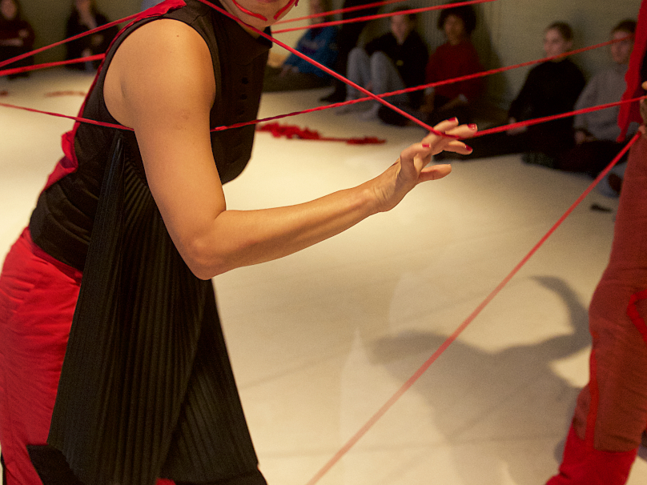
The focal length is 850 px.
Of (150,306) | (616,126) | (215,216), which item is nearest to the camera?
(215,216)

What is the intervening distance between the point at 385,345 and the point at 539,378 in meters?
0.52

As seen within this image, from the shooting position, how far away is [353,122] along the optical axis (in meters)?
6.44

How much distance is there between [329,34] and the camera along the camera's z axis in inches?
312

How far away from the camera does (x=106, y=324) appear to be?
1.31 m

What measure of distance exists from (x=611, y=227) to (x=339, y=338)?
182 cm

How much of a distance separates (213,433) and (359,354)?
59.4 inches

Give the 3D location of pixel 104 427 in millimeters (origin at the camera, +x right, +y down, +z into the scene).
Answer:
(-342, 289, 1333)

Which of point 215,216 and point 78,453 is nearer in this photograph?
point 215,216

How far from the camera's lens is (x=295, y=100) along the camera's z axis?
7.54 metres

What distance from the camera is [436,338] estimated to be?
3.02m

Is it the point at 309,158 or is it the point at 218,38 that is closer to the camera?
the point at 218,38

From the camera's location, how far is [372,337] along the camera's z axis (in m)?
3.01

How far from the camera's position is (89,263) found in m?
1.32

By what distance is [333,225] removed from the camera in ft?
3.76

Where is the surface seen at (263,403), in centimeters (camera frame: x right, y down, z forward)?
(-18, 48, 257)

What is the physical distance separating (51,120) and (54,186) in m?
5.51

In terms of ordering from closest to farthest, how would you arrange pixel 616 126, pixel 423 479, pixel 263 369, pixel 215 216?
pixel 215 216 < pixel 423 479 < pixel 263 369 < pixel 616 126

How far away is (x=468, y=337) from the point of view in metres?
3.02

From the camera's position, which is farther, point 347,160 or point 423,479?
point 347,160

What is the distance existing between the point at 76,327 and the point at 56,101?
6.45 meters

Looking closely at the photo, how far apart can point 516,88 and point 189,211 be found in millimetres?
6058

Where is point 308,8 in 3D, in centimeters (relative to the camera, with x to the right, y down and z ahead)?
(-15, -243, 875)
